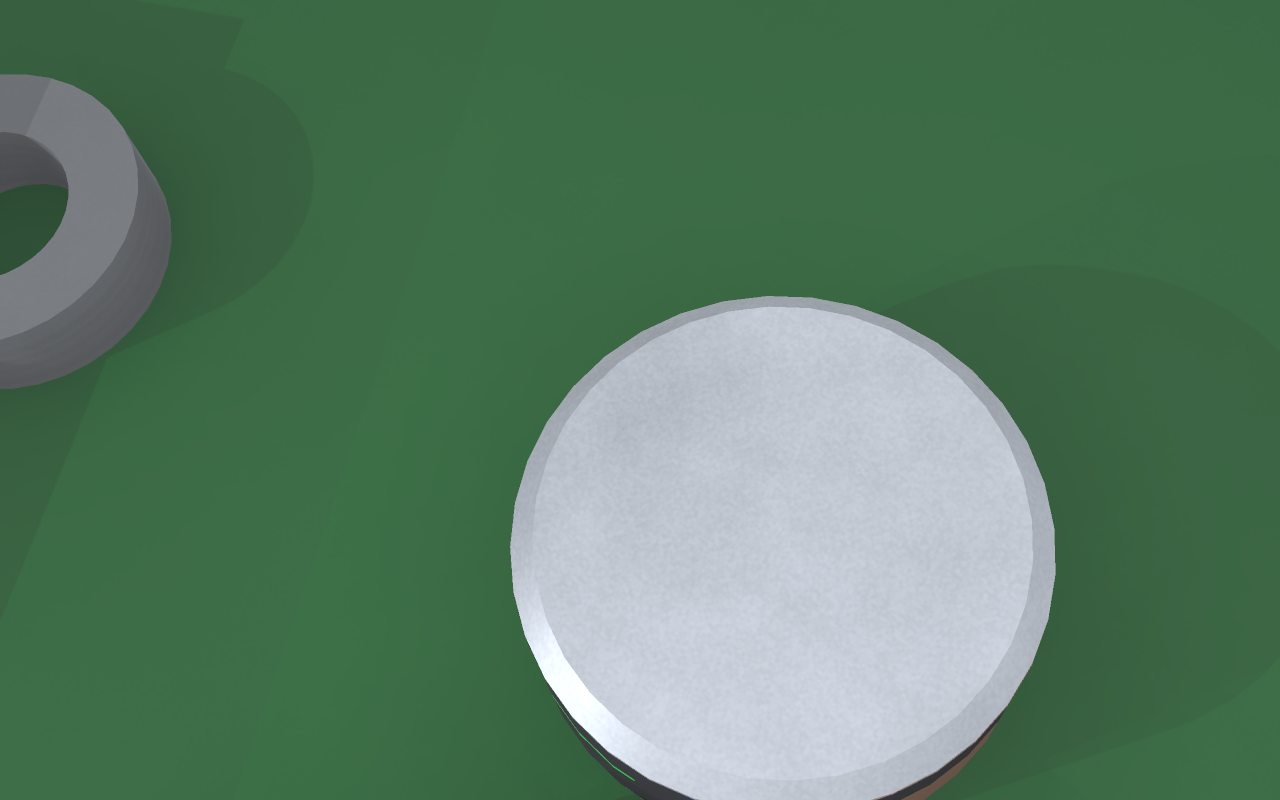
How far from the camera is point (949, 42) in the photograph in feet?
1.077

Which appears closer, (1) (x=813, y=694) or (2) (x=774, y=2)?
(1) (x=813, y=694)

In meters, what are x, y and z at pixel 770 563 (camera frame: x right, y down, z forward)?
(0.020, 0.025, 0.251)

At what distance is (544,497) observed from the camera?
25.7 centimetres

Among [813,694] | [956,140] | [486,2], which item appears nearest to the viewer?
[813,694]

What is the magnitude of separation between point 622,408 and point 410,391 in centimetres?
5.8

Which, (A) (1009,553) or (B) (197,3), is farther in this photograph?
(B) (197,3)

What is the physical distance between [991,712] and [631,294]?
0.109 metres

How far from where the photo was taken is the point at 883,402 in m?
0.260

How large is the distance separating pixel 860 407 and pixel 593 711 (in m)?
0.064

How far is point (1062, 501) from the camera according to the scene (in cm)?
28.8

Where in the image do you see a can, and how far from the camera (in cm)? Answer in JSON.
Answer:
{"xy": [782, 557], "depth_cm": 25.1}

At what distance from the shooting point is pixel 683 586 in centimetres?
25.0

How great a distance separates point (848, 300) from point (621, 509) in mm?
75

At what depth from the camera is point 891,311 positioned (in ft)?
1.002

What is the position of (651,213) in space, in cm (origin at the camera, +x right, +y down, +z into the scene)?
(0.2, -3.6, 31.7)

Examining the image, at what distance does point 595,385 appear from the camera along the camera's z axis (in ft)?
0.868

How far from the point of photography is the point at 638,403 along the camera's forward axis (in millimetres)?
263
